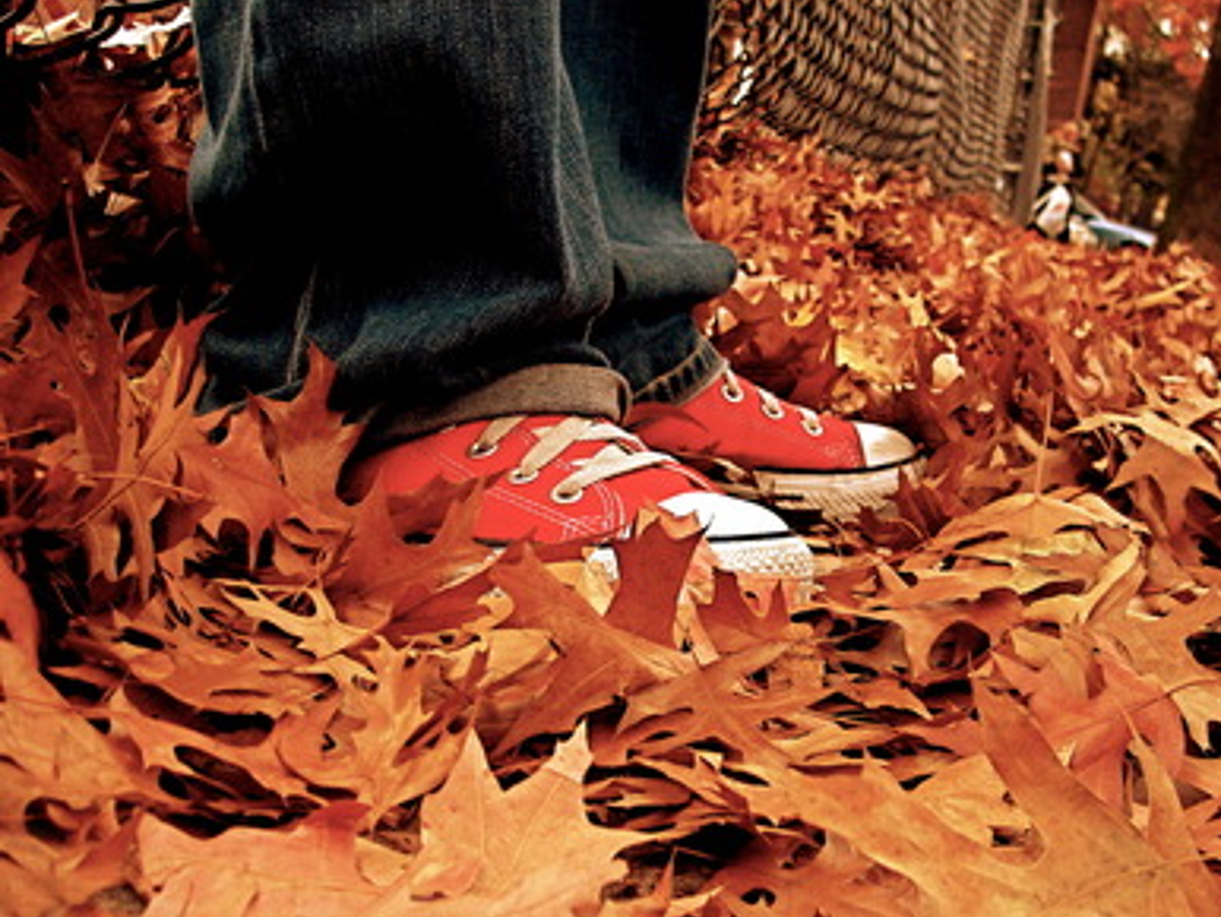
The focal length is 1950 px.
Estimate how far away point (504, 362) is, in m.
0.929
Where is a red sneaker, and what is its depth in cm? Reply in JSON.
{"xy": [583, 488], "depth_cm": 89.1}
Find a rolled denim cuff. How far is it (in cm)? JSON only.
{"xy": [514, 400], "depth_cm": 92.6}
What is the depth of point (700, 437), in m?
1.112
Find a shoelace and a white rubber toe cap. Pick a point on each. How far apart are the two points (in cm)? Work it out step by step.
Shoelace: at (567, 437), depth ≈ 91.6 cm
White rubber toe cap: at (744, 535), depth ≈ 90.2 cm
Gap in the image plane ≈ 9.5 cm
Depth gap = 91.6 - 90.2 = 1.4 cm
Straight-line distance = √(gap in the image plane² + depth gap²) = √(9.5² + 1.4²) = 9.6 cm
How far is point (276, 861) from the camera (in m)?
0.642
